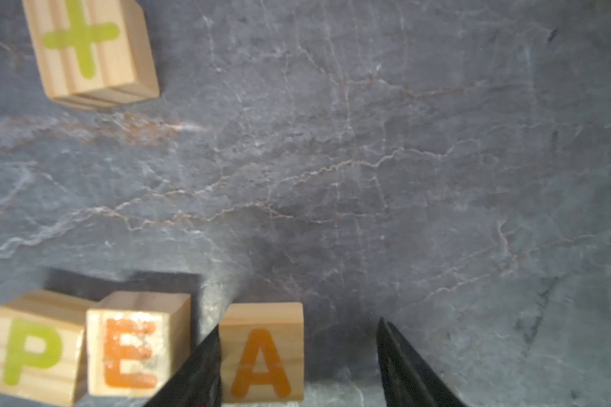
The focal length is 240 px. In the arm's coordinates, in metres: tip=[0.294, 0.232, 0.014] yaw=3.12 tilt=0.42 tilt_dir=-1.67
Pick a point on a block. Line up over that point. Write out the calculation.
Block: pixel (36, 361)
Going straight down, the gripper lands at: (302, 338)
Offset right in the picture ≈ -0.091 m
Offset up in the picture ≈ 0.001 m
Picture right, in the arm's axes = (cos(yaw), sin(yaw)) = (cos(3.12), sin(3.12)) = (-1.000, 0.022)
Picture up, in the arm's axes = (-sin(yaw), cos(yaw)) = (-0.022, -1.000)
Move = offset right × picture right + offset up × picture up = -0.091 × (-1.000, 0.022) + 0.001 × (-0.022, -1.000) = (0.091, -0.003) m
Goal = tip + move = (0.294, 0.232) + (0.091, -0.003) = (0.385, 0.229) m
Distance to move = √(0.091² + (-0.003)²) = 0.091 m
Lined up before moving (within 0.02 m)? 0.091 ≥ 0.02, so no
